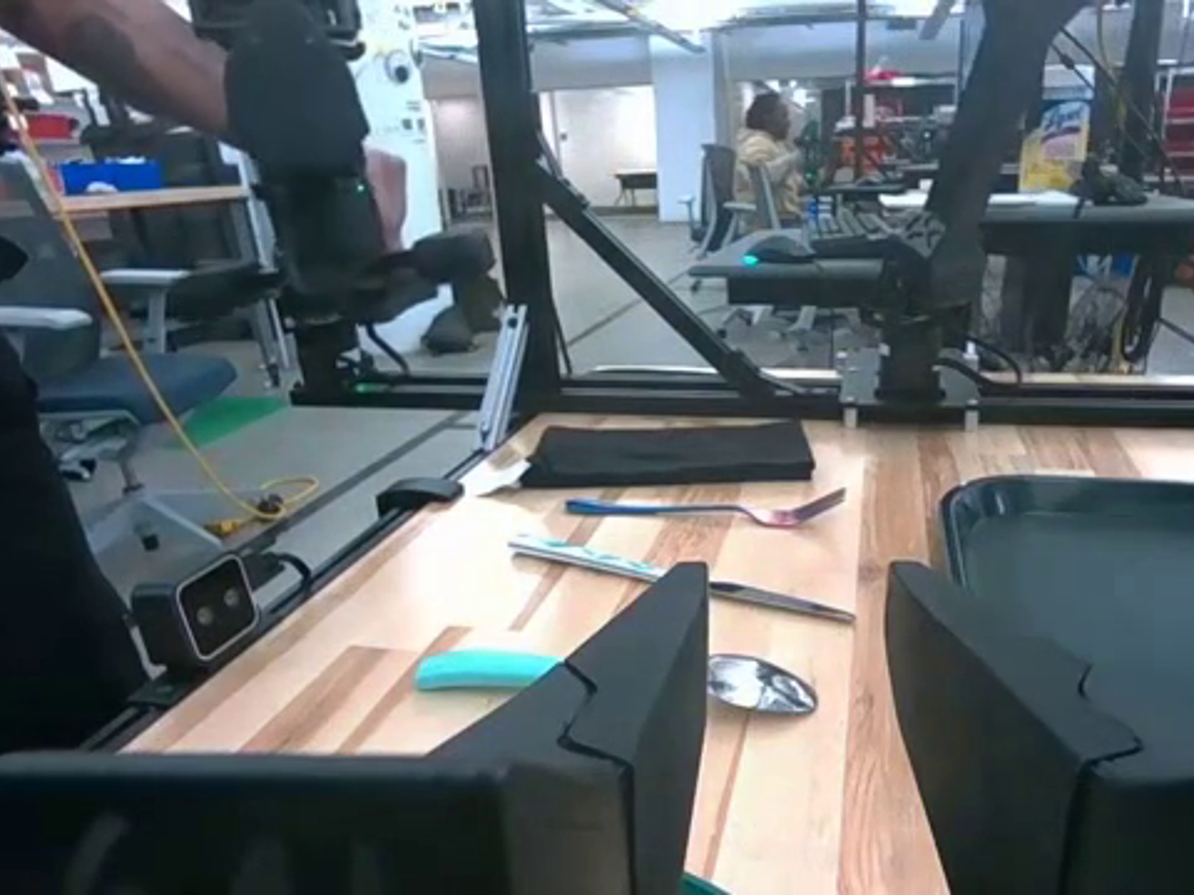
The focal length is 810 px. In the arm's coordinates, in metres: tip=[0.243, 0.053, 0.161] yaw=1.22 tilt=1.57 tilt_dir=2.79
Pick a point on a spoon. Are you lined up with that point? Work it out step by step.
Spoon: pixel (752, 684)
Spot straight below the gripper: below the picture
Error right in the picture: about 0.005 m
Error up in the picture: about 0.215 m
Picture right, in the arm's axes = (cos(yaw), sin(yaw)) = (cos(1.22), sin(1.22)) = (0.344, 0.939)
Picture up, in the arm's axes = (-sin(yaw), cos(yaw)) = (-0.939, 0.344)
Move = error right * picture right + error up * picture up = 0.005 * (0.344, 0.939) + 0.215 * (-0.939, 0.344) = (-0.200, 0.079) m
Target = tip + move = (0.243, 0.053) + (-0.200, 0.079) = (0.043, 0.132) m
Distance to move = sqrt((-0.200)^2 + 0.079^2) = 0.215 m
Lined up (within 0.02 m)? 0.215 >= 0.02, so no
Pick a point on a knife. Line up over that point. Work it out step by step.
Knife: pixel (548, 548)
Spot straight below the gripper: below the picture
Error right in the picture: about -0.118 m
Error up in the picture: about 0.360 m
Picture right, in the arm's axes = (cos(yaw), sin(yaw)) = (cos(1.22), sin(1.22)) = (0.344, 0.939)
Picture up, in the arm's axes = (-sin(yaw), cos(yaw)) = (-0.939, 0.344)
Move = error right * picture right + error up * picture up = -0.118 * (0.344, 0.939) + 0.360 * (-0.939, 0.344) = (-0.379, 0.013) m
Target = tip + move = (0.243, 0.053) + (-0.379, 0.013) = (-0.136, 0.066) m
Distance to move = sqrt((-0.379)^2 + 0.013^2) = 0.379 m
Lined up already (within 0.02 m)? 0.379 >= 0.02, so no
